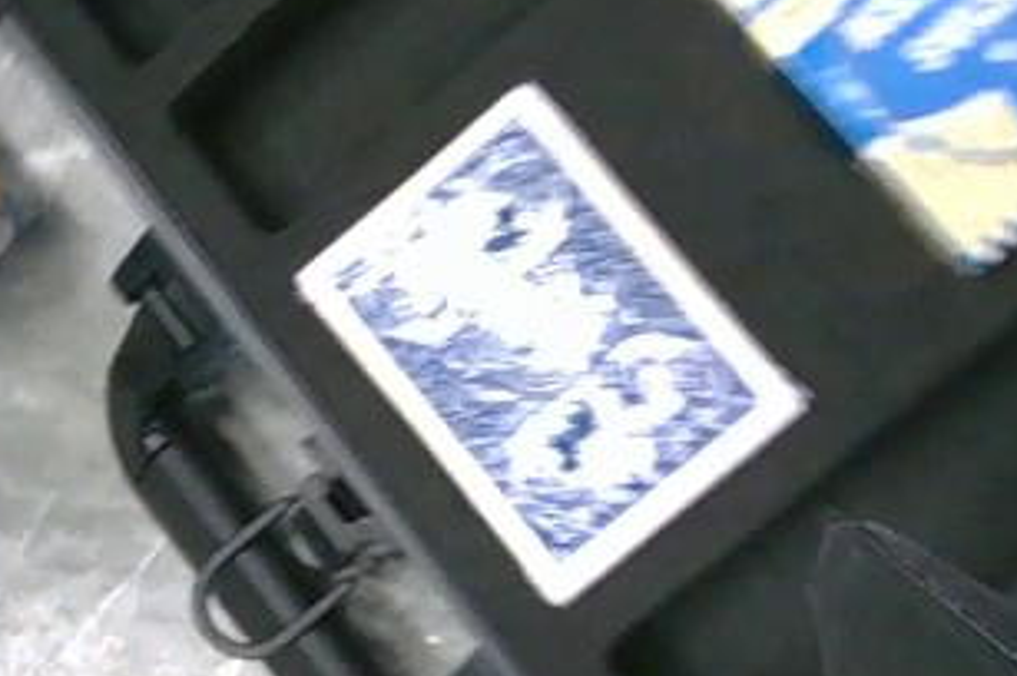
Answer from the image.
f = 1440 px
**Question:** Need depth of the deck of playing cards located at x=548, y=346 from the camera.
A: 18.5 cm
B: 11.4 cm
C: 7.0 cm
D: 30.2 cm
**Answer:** D

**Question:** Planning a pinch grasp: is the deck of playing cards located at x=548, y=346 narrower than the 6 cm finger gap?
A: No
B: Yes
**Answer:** A

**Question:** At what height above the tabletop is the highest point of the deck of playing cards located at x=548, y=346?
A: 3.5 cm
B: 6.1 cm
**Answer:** B

